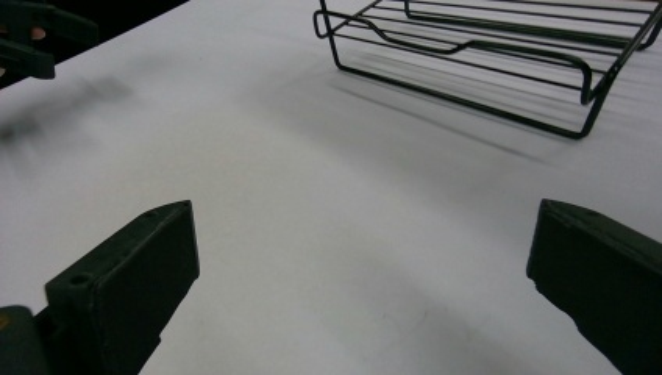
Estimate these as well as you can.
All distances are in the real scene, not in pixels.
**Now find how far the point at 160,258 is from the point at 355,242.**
11.9 centimetres

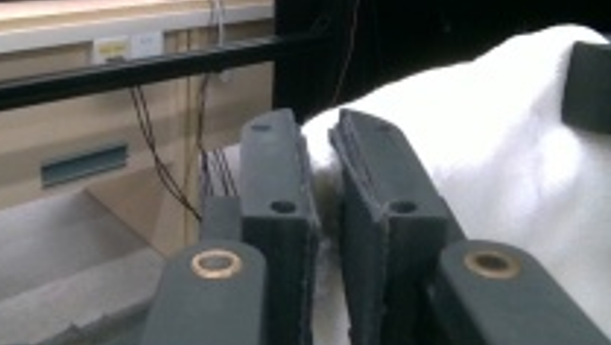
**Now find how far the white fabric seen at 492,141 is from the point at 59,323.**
151.2 centimetres

